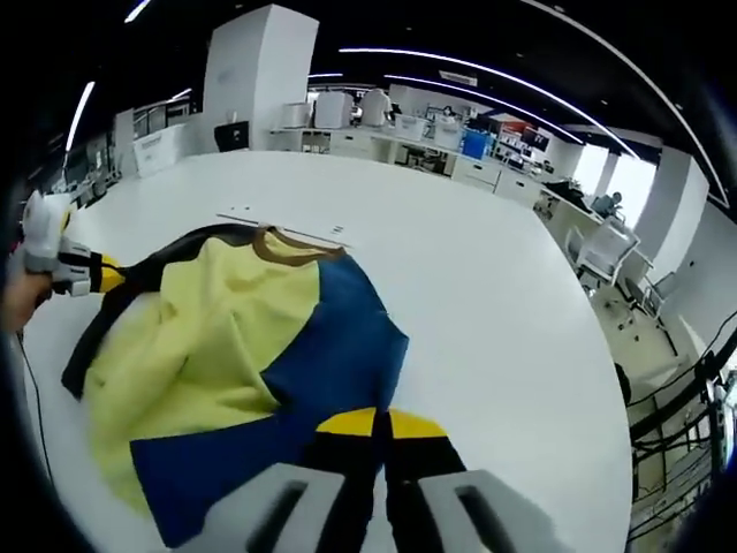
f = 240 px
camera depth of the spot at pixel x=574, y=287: 36.6 cm
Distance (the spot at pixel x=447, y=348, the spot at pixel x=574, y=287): 35.8 cm
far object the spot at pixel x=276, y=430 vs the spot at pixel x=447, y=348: The spot at pixel x=447, y=348
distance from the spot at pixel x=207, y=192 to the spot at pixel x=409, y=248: 51.8 cm
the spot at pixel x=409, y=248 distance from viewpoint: 35.3 cm
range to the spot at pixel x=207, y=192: 45.5 cm
